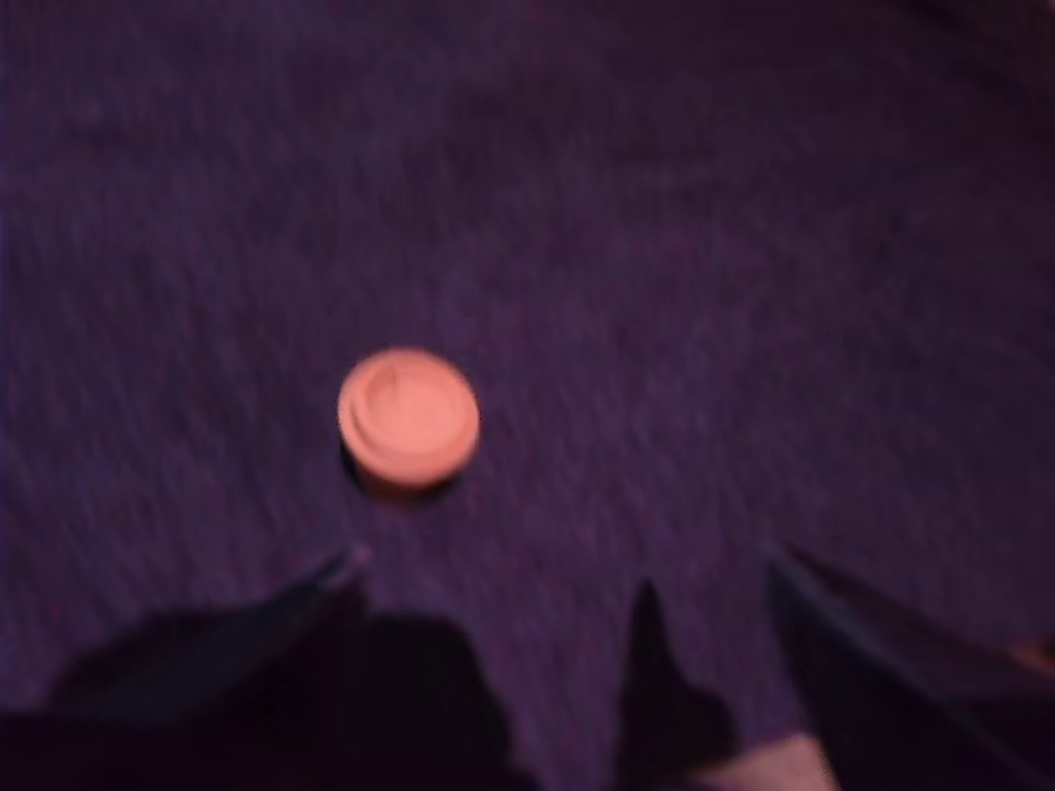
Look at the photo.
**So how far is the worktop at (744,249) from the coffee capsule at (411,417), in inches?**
6.2

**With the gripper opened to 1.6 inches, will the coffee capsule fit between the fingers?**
yes

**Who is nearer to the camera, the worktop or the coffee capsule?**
coffee capsule

